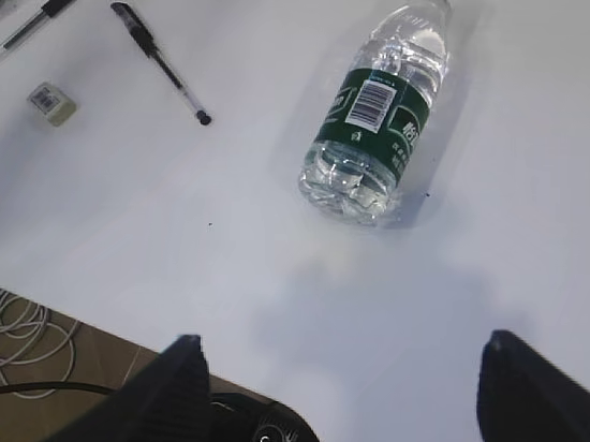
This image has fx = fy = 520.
**does the gripper need to shift left to line up with the black-grip pen seen at (134,24)**
Yes.

**From the tips of the fingers, how far forward along the approach axis is the black-grip pen seen at (134,24)?**
Approx. 14.8 in.

**What's the along-axis gap between the gripper tips and the bottle seen at (358,155)?**
Approx. 7.9 in.

**How far should the fingers shift up or down, in the wrist frame, to be in line with the black-grip pen seen at (134,24)?**
2.0 in up.

